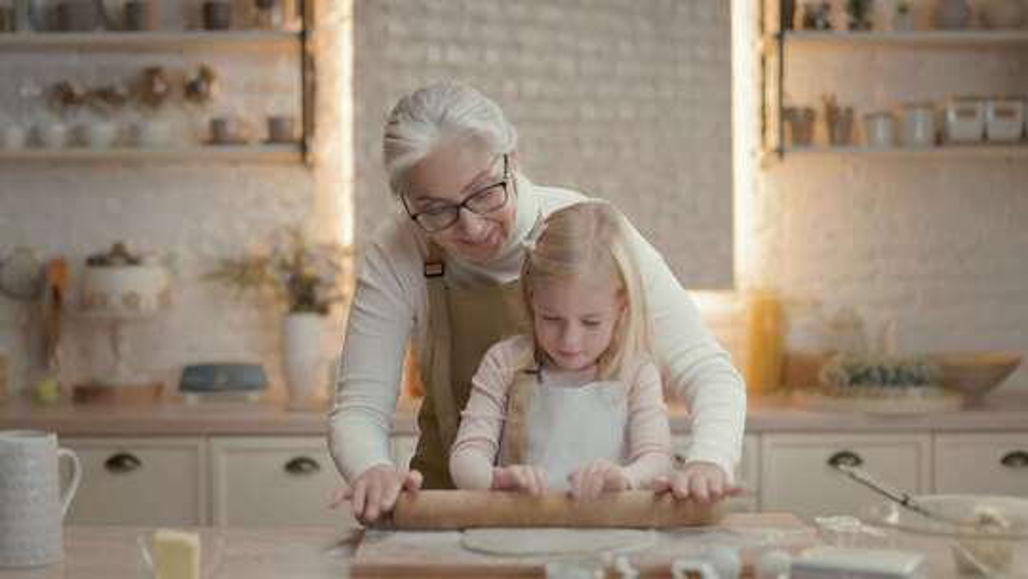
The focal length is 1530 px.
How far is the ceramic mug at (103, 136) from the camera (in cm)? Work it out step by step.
Edges: (85, 133), (116, 133)
Real size ≈ 10.0 cm
Size in the image = 116 - 85 = 31 px
Distance = focal length * real size / size in the image = 1530 * 10.0 / 31 = 493.5 cm
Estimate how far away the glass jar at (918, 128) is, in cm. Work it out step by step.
Edges: (918, 105), (918, 146)
Real size ≈ 13.2 cm
Size in the image = 146 - 105 = 41 px
Distance = focal length * real size / size in the image = 1530 * 13.2 / 41 = 492.6 cm
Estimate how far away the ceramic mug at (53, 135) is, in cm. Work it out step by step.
Edges: (36, 135), (67, 135)
Real size ≈ 10.0 cm
Size in the image = 67 - 36 = 31 px
Distance = focal length * real size / size in the image = 1530 * 10.0 / 31 = 493.5 cm
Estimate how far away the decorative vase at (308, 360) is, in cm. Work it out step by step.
Edges: (304, 312), (307, 408)
Real size ≈ 30.2 cm
Size in the image = sqrt((307 - 304)^2 + (408 - 312)^2) = 96 px
Distance = focal length * real size / size in the image = 1530 * 30.2 / 96 = 481.3 cm
